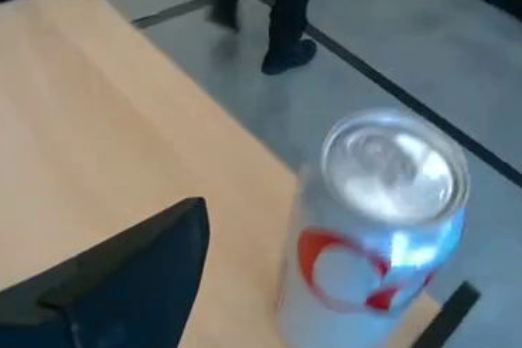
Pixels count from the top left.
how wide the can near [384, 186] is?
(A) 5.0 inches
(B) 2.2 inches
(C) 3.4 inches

B

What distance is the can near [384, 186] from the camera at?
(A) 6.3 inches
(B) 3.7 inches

A

